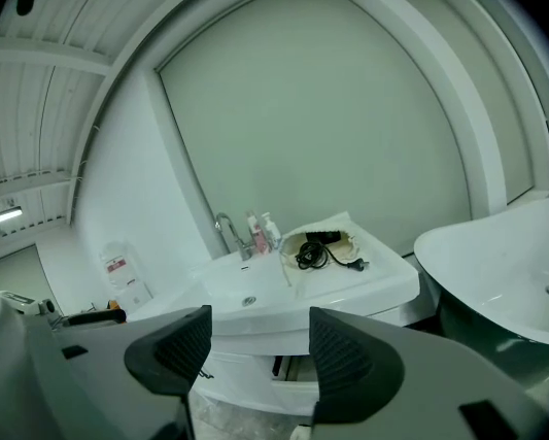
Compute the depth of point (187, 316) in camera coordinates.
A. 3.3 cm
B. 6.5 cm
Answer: B
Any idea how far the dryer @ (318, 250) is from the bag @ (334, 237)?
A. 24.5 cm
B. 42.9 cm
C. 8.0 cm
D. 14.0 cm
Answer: C
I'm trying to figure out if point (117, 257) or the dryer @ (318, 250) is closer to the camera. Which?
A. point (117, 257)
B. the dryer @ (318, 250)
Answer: B
